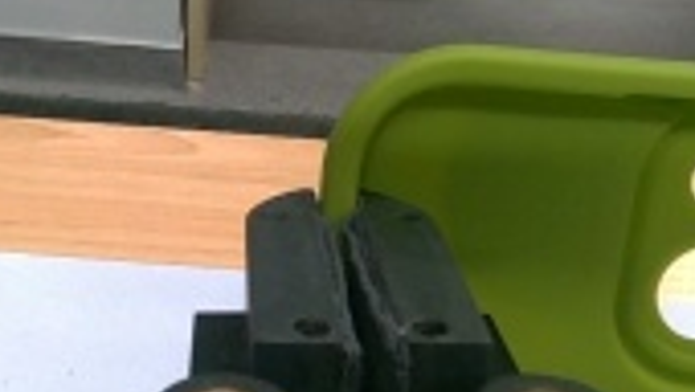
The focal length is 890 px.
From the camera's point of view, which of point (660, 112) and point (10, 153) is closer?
point (660, 112)

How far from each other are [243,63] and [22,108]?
1.279 feet

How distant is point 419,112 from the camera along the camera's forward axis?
127 mm

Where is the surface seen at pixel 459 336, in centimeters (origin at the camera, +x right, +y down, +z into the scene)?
(1.0, 1.3, 8.2)

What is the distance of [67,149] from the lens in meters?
0.337

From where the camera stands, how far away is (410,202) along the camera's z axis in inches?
5.18

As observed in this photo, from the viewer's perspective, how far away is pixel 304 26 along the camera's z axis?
1.656 metres

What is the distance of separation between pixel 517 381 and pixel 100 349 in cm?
18.6

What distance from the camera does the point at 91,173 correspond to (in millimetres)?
327

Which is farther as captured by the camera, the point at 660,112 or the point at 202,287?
the point at 202,287

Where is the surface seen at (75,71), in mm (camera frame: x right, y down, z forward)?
(-451, -207, 1430)

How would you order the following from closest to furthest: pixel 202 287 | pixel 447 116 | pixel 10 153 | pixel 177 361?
pixel 447 116, pixel 177 361, pixel 202 287, pixel 10 153

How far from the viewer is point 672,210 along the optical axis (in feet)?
0.443

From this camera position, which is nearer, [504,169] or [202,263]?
[504,169]

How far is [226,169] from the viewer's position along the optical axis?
339 mm

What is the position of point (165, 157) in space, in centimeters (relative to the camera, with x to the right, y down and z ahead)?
(-7.1, -1.5, 34.0)

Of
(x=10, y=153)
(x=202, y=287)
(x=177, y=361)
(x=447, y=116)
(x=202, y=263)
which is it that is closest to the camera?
(x=447, y=116)

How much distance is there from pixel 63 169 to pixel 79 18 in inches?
44.30

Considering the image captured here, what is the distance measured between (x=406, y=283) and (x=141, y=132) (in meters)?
0.275

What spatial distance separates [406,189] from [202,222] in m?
0.192

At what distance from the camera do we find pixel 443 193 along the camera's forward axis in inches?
5.26

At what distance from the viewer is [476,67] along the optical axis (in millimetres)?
115

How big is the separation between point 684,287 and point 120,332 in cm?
17.7
